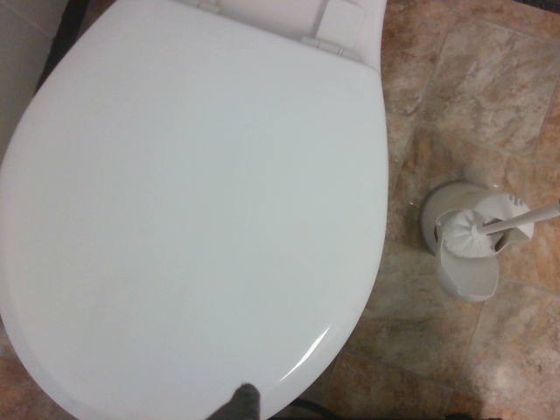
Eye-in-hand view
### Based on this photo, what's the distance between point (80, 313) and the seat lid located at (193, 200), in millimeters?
Between point (80, 313) and the seat lid located at (193, 200), the distance is 139 millimeters.

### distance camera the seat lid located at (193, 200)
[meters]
The seat lid located at (193, 200) has a depth from the camera of 0.472 meters.

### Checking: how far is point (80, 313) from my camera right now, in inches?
Along the camera's viewing axis, point (80, 313) is 18.5 inches out.

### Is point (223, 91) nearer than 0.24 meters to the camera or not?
no

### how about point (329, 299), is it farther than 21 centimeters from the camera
yes

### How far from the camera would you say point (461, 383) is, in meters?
Point (461, 383) is at a depth of 0.928 meters.

